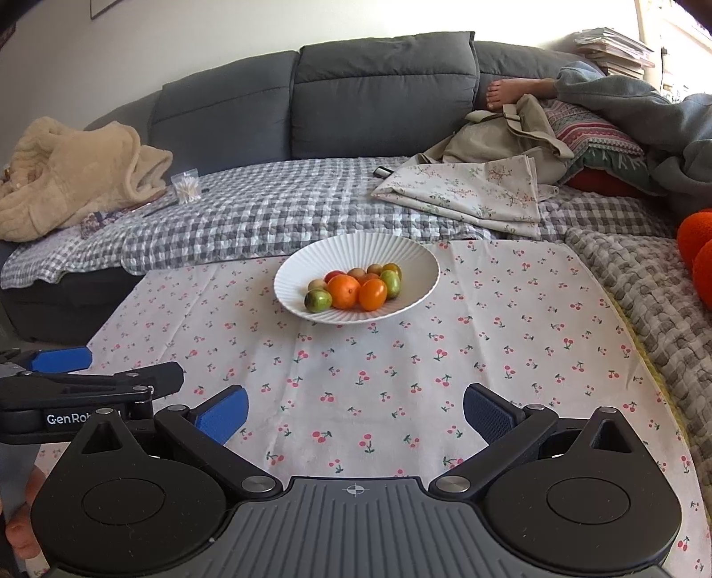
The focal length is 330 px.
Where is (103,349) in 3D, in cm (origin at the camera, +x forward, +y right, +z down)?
(40.9, -40.2, 6.7)

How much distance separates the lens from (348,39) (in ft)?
3.03

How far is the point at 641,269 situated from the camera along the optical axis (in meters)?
0.33

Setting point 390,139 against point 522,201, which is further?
point 390,139

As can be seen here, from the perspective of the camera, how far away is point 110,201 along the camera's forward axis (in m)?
0.85

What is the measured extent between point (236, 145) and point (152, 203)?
336 mm

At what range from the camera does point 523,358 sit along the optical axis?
32.7 cm

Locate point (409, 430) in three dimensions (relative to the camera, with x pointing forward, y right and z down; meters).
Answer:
(0.279, 0.046, 0.110)

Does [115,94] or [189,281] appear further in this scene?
[115,94]

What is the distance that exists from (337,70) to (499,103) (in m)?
0.51

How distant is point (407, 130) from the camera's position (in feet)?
2.81

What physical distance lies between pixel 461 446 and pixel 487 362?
108 millimetres

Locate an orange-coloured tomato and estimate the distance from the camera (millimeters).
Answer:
[373,294], 382 millimeters

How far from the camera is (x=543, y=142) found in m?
0.56

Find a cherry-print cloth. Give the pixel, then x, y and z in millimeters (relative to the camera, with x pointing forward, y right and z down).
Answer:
(445, 356), at (349, 96, 53)

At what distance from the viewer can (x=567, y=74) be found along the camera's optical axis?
0.52 m

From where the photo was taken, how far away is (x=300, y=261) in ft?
1.55

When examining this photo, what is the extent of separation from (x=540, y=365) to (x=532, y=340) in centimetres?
4.0

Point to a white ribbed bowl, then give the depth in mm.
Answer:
(312, 262), 479 mm

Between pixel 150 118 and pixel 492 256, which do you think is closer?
pixel 492 256
